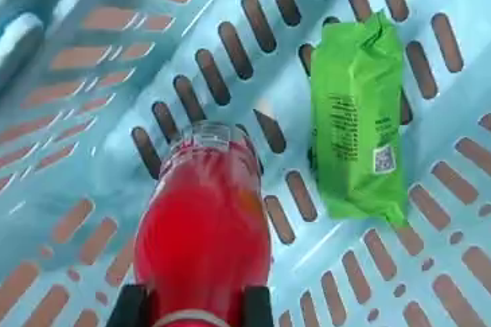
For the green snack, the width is 5 cm.
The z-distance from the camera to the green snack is 27 cm.
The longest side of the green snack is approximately 11 cm.
